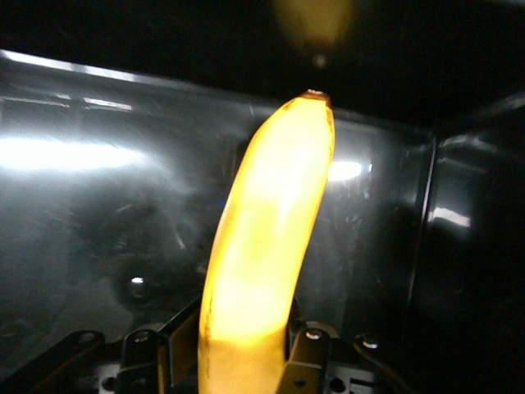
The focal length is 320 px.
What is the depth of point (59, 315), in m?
0.168
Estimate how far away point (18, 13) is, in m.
0.125
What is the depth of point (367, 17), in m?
0.102
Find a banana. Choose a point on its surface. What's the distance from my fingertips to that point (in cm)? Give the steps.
Where the fingertips would meet: pixel (245, 320), depth ≈ 16.4 cm
Banana: pixel (265, 227), depth ≈ 12.0 cm
Forward = object depth - fingertip depth = 12.0 - 16.4 = -4.4 cm
Right of the fingertips ≈ 1.0 cm
Down from the fingertips ≈ -5.2 cm
Total distance = √(forward² + right² + down²) = √((-4.4)² + 1.0² + (-5.2)²) = 6.9 cm
